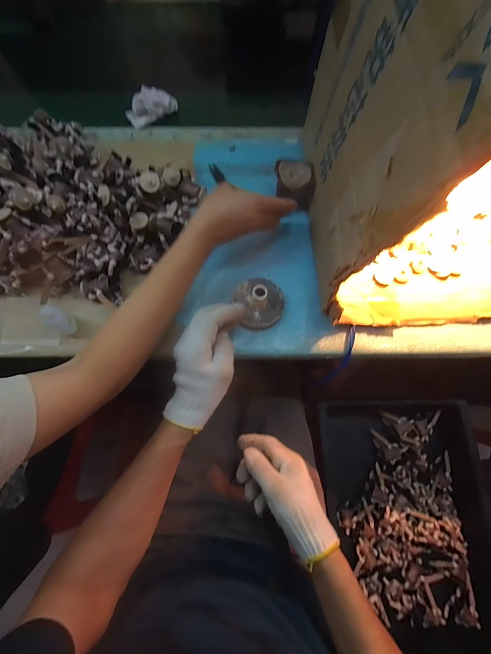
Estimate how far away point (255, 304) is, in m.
0.406
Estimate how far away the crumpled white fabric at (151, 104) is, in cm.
55.7
